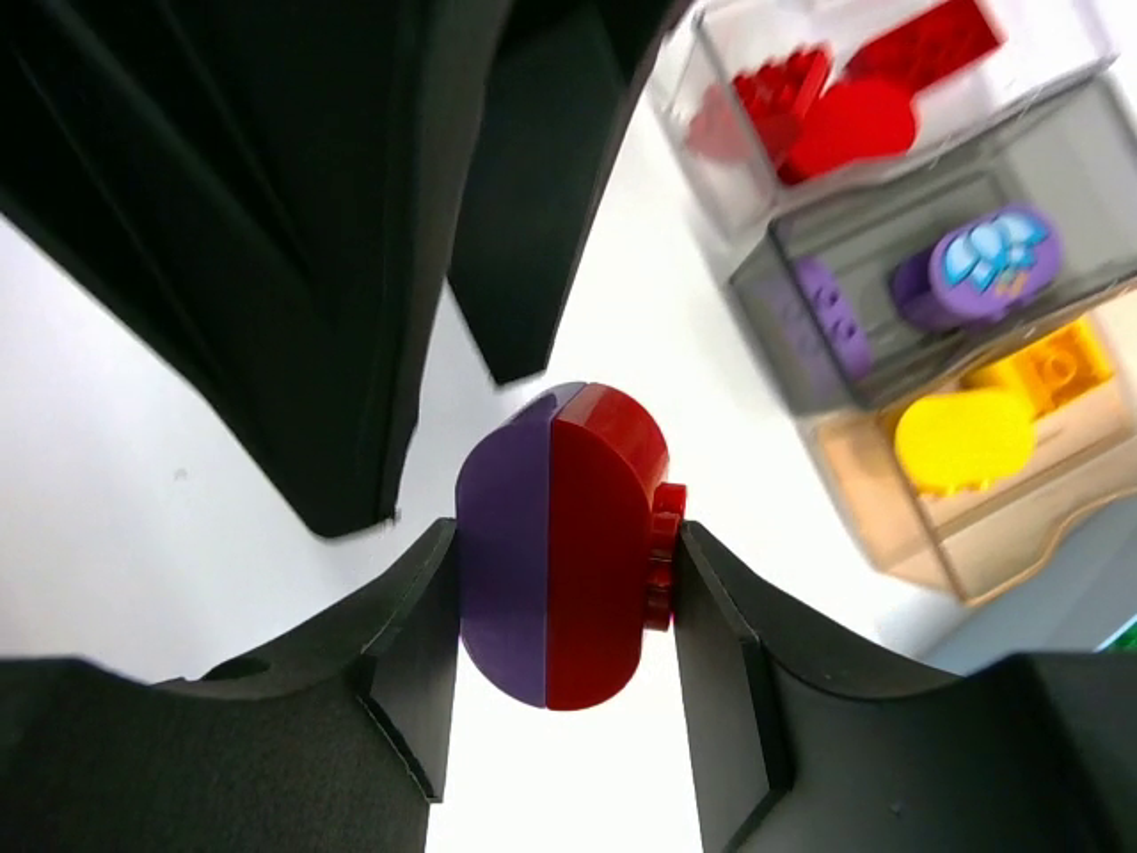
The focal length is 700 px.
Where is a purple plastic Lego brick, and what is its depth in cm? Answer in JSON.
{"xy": [503, 480], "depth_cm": 13.0}
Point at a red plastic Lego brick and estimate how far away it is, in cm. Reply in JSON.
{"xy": [930, 48], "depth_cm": 31.8}
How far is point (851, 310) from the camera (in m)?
0.326
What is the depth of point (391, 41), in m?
0.062
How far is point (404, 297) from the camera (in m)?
0.080
